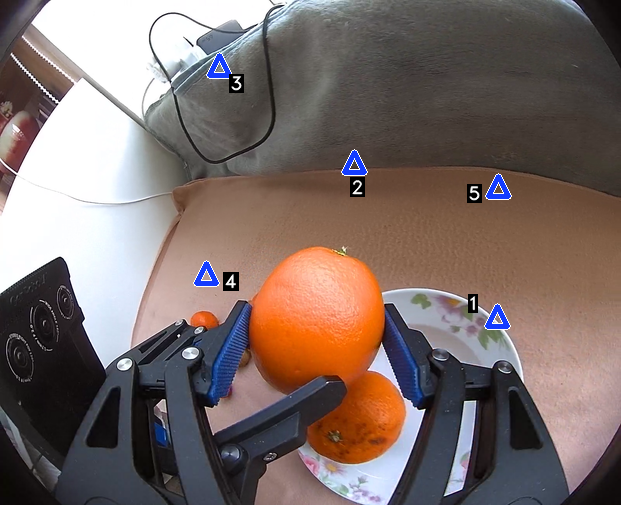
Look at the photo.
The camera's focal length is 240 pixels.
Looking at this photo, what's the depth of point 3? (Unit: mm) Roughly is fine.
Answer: Estimated at 172 mm.
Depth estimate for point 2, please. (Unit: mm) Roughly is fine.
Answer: Depth: 229 mm.
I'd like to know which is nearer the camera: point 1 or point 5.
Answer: Point 1, I think.
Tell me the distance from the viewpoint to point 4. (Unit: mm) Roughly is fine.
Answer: About 333 mm from the camera.
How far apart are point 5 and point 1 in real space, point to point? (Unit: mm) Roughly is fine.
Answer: Around 117 mm, point to point.
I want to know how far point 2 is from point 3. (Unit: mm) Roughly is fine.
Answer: Best guess: 173 mm.
